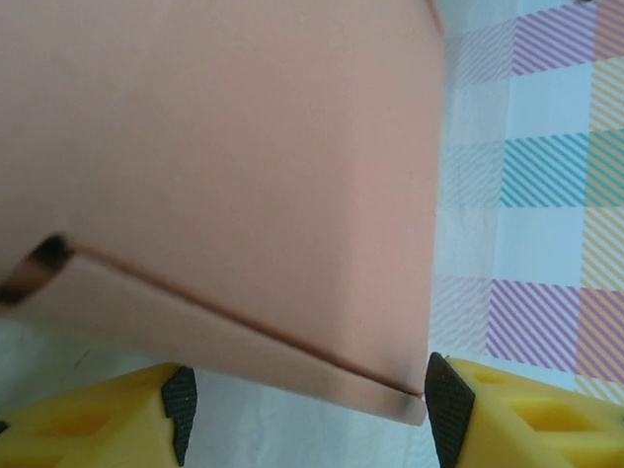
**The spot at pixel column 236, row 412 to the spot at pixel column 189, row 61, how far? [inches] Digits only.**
4.5

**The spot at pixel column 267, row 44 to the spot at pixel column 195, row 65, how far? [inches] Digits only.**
0.8

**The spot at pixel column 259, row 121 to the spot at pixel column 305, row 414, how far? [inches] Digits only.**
5.2

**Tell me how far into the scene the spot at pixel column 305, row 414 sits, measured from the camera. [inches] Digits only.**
6.4

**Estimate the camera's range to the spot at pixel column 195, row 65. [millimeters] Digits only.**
65

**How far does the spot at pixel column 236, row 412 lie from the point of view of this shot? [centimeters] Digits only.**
13.2

